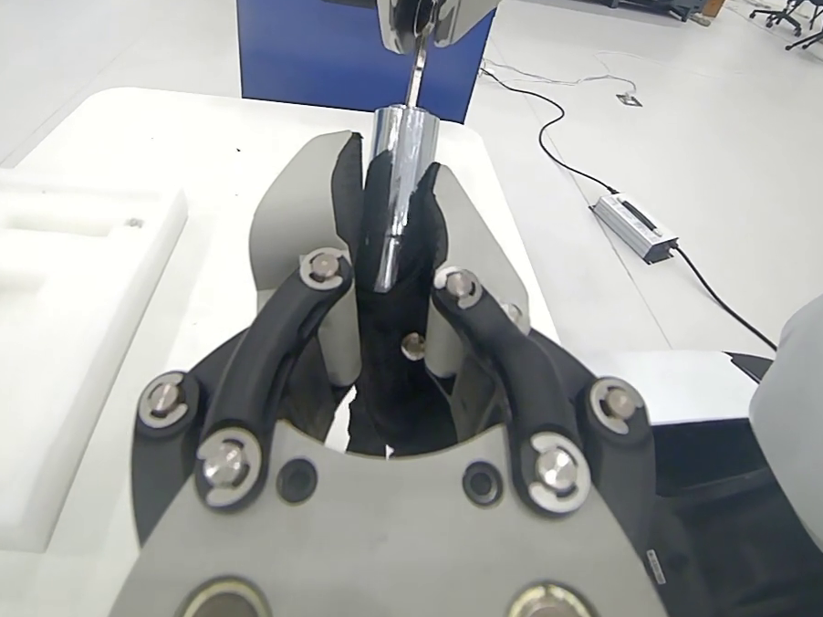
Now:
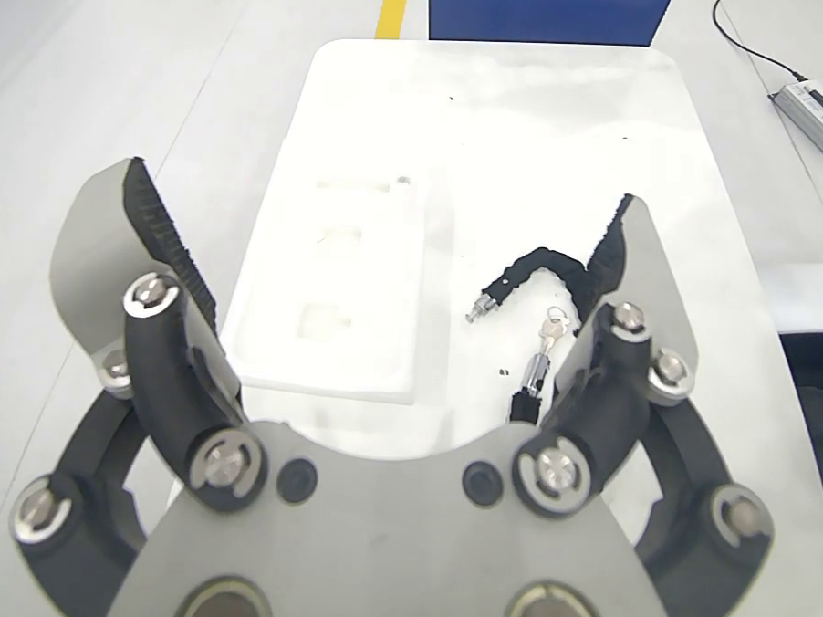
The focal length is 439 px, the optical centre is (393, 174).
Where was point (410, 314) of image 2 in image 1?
[66, 396]
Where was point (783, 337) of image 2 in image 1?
hidden
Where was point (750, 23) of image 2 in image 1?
[570, 147]
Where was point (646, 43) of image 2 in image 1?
[454, 119]
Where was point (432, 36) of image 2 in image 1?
[242, 97]
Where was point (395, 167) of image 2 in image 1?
[133, 207]
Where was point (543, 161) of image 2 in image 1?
hidden
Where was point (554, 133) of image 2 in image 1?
hidden
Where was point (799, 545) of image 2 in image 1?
out of view
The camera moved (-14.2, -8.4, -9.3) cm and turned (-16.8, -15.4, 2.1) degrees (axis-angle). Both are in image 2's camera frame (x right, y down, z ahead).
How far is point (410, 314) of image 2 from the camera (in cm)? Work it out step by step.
Same point in image 1: (66, 396)
Lens distortion: too large to triangulate
Estimated depth ≈ 44.3 cm
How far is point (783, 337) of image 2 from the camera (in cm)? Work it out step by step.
Same point in image 1: hidden, so can't triangulate
Estimated depth ≈ 66.1 cm
